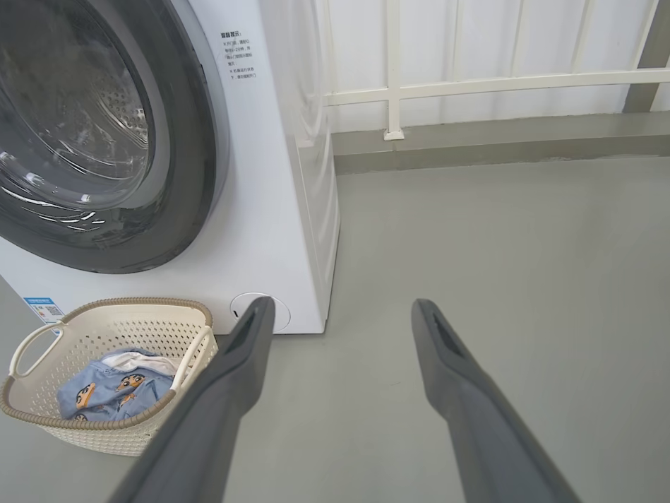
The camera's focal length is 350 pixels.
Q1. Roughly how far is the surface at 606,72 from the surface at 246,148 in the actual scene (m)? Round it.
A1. 1.12 metres

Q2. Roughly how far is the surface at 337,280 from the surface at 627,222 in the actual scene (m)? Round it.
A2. 0.66 metres

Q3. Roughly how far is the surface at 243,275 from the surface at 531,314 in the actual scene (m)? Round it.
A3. 0.49 metres

